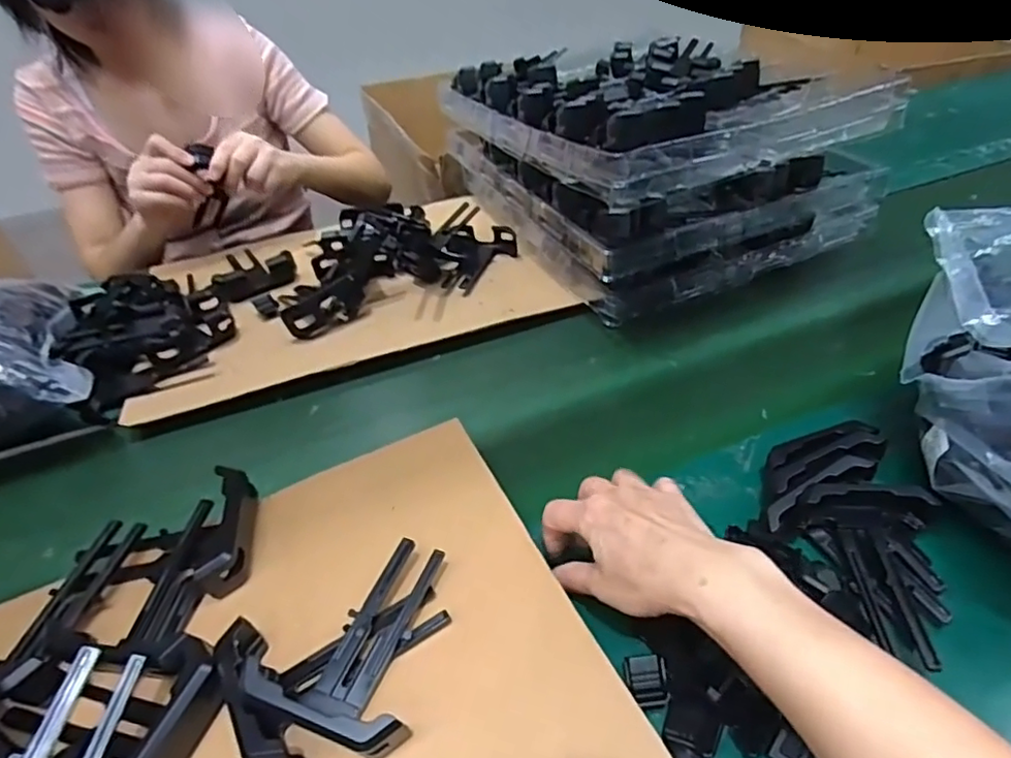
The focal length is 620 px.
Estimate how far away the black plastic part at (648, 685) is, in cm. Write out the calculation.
Edges: (646, 654), (646, 710)
Real size ≈ 3.3 cm
Apparent size = 710 - 654 = 56 px
Depth = focal length × real size / apparent size = 620 × 3.3 / 56 = 36.5 cm
